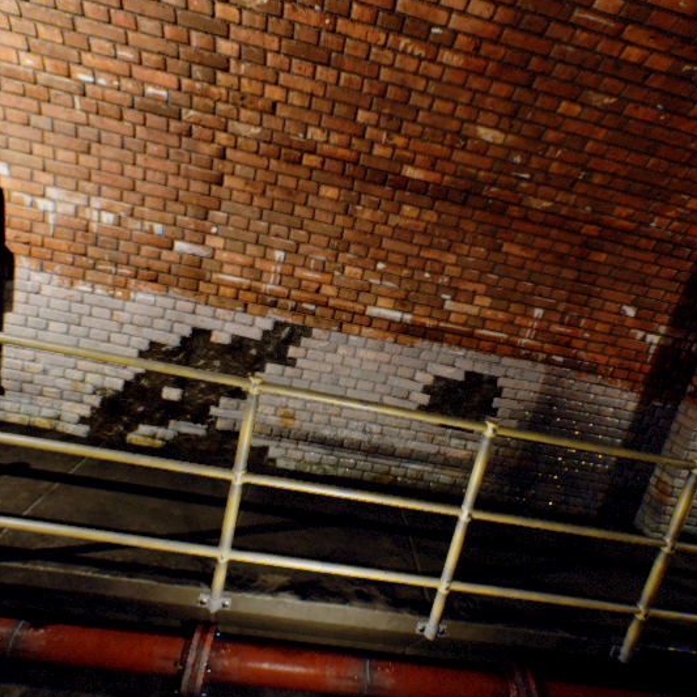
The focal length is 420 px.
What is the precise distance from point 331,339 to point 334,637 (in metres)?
2.05

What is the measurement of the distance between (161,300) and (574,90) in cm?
325

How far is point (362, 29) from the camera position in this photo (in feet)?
7.76

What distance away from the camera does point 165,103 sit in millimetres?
2770

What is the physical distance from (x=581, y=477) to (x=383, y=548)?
2.17 meters

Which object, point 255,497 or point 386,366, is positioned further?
point 386,366

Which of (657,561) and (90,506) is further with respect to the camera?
(90,506)

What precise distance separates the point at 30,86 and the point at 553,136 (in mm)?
3527

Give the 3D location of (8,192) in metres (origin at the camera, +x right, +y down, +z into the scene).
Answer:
(-2.48, -1.14, 3.06)

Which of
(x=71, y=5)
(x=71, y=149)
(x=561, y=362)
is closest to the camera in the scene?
(x=71, y=5)

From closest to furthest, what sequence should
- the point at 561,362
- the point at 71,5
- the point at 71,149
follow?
the point at 71,5
the point at 71,149
the point at 561,362

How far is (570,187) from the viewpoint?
2.98 meters

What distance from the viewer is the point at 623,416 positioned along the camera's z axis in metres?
3.82

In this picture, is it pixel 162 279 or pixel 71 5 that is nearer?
pixel 71 5

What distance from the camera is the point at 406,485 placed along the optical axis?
12.7 feet

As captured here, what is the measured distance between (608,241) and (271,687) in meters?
3.86

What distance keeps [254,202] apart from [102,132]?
112 cm

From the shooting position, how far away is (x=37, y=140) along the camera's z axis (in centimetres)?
292

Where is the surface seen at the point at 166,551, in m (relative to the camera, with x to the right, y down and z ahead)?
(-1.08, 1.20, 2.59)

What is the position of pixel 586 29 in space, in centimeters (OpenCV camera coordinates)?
(133, -178, 222)

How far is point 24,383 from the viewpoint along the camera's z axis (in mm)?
3463

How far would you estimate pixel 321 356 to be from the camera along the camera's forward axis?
3526 mm

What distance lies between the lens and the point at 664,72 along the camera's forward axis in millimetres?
2355
